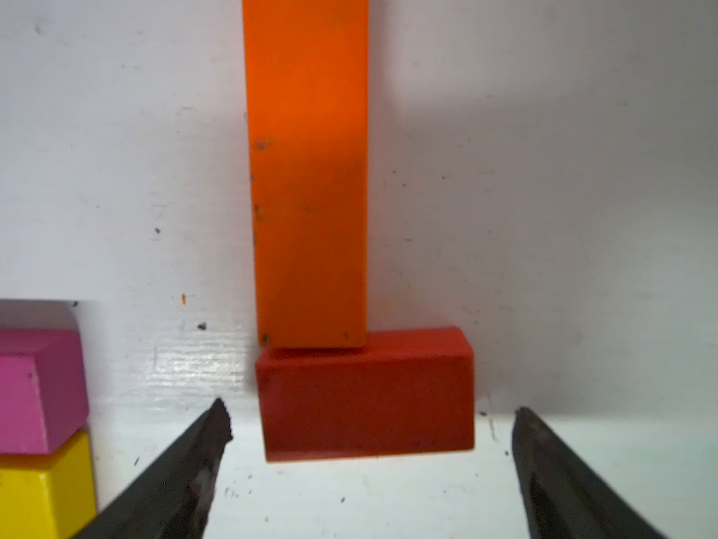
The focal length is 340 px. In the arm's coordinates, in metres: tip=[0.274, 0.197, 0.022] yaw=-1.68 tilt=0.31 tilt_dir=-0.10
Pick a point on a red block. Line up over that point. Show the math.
Red block: pixel (364, 395)
Spot straight below the gripper: (362, 428)
Error right in the picture ≈ 0.000 m
Error up in the picture ≈ 0.009 m
Picture right, in the arm's axes = (cos(yaw), sin(yaw)) = (cos(-1.68), sin(-1.68)) = (-0.109, -0.994)
Picture up, in the arm's axes = (-sin(yaw), cos(yaw)) = (0.994, -0.109)
Move = error right × picture right + error up × picture up = 0.000 × (-0.109, -0.994) + 0.009 × (0.994, -0.109) = (0.009, -0.001) m
New position = tip + move = (0.274, 0.197) + (0.009, -0.001) = (0.283, 0.196) m
Length of the move = √(0.009² + (-0.001)²) = 0.009 m
Lined up before moving (within 0.02 m)? 0.009 < 0.02, so yes
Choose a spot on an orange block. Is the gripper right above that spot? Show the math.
Orange block: pixel (307, 142)
Spot straight below the gripper: (362, 428)
Error right in the picture ≈ -0.015 m
Error up in the picture ≈ 0.072 m
Picture right, in the arm's axes = (cos(yaw), sin(yaw)) = (cos(-1.68), sin(-1.68)) = (-0.109, -0.994)
Picture up, in the arm's axes = (-sin(yaw), cos(yaw)) = (0.994, -0.109)
Move = error right × picture right + error up × picture up = -0.015 × (-0.109, -0.994) + 0.072 × (0.994, -0.109) = (0.073, 0.007) m
New position = tip + move = (0.274, 0.197) + (0.073, 0.007) = (0.347, 0.204) m
Length of the move = √(0.073² + 0.007²) = 0.073 m
Lined up (within 0.02 m)? 0.073 ≥ 0.02, so no
